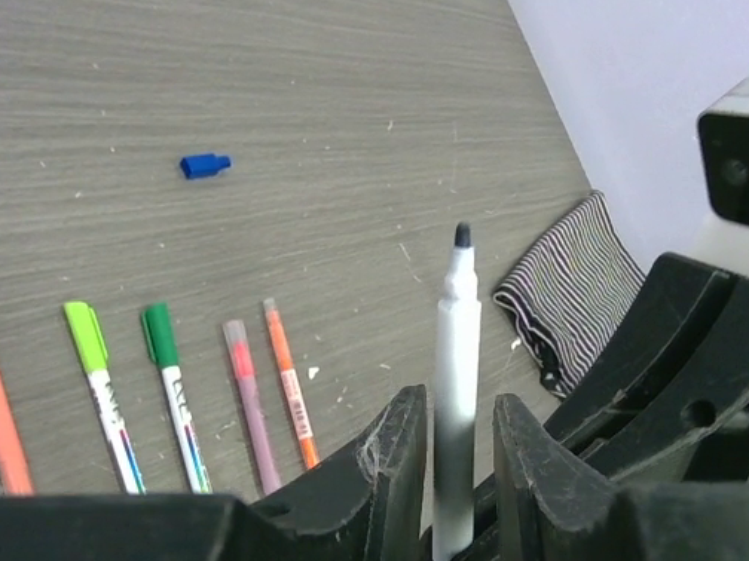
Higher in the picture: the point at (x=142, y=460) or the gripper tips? In the picture, the gripper tips appear higher than the point at (x=142, y=460).
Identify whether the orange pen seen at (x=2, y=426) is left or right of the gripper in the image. Left.
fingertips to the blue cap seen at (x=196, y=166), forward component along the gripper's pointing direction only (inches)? Approximately 10 inches.
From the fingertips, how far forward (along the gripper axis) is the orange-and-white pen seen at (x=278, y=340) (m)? Still 0.17 metres.
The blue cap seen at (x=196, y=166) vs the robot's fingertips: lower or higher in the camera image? The blue cap seen at (x=196, y=166) is higher in the camera image.
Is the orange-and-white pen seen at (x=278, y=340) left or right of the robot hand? Left, I think.
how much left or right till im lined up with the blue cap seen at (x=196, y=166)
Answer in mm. From here, 184 millimetres to the left.
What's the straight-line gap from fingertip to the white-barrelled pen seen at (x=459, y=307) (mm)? approx 38 millimetres
